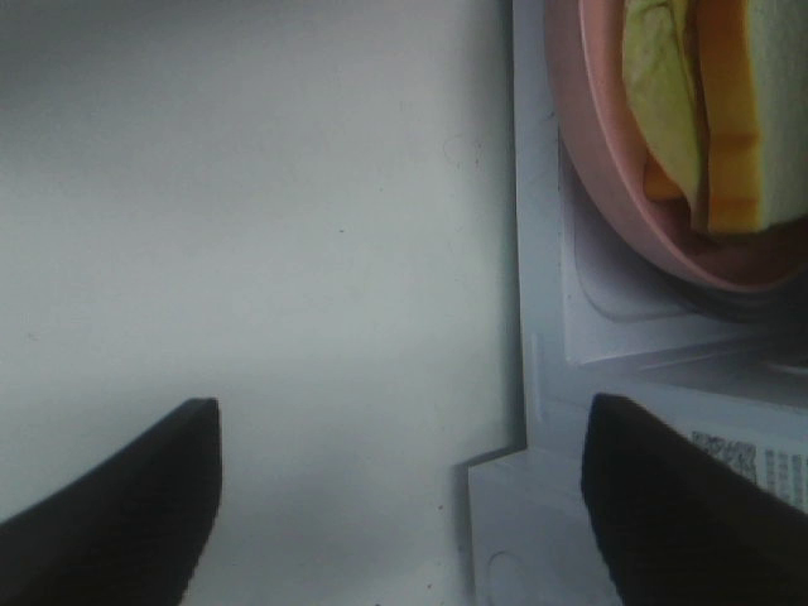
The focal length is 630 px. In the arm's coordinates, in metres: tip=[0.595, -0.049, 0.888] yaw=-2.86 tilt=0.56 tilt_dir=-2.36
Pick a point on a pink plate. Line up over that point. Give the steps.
Pink plate: pixel (582, 28)
Spot straight below the gripper: (220, 324)
Gap right in the image ≈ 0.116 m
Gap up in the image ≈ 0.111 m
Image right, in the arm's axes = (cos(yaw), sin(yaw)) = (cos(-2.86), sin(-2.86)) = (-0.961, -0.278)
Image up, in the arm's axes = (-sin(yaw), cos(yaw)) = (0.278, -0.961)
Move = gap right * image right + gap up * image up = 0.116 * (-0.961, -0.278) + 0.111 * (0.278, -0.961) = (-0.081, -0.139) m
Target = tip + move = (0.595, -0.049) + (-0.081, -0.139) = (0.514, -0.188) m
Distance to move = sqrt((-0.081)^2 + (-0.139)^2) = 0.161 m
Already lined up (within 0.02 m)? 0.161 >= 0.02, so no
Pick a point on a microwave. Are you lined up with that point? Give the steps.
Microwave: pixel (672, 322)
Spot straight below the gripper: (220, 324)
Gap right in the image ≈ 0.198 m
Gap up in the image ≈ -0.006 m
Image right, in the arm's axes = (cos(yaw), sin(yaw)) = (cos(-2.86), sin(-2.86)) = (-0.961, -0.278)
Image up, in the arm's axes = (-sin(yaw), cos(yaw)) = (0.278, -0.961)
Move = gap right * image right + gap up * image up = 0.198 * (-0.961, -0.278) + (-0.006) * (0.278, -0.961) = (-0.192, -0.049) m
Target = tip + move = (0.595, -0.049) + (-0.192, -0.049) = (0.403, -0.098) m
Distance to move = sqrt((-0.192)^2 + (-0.049)^2) = 0.198 m
Lined up (within 0.02 m)? 0.198 >= 0.02, so no
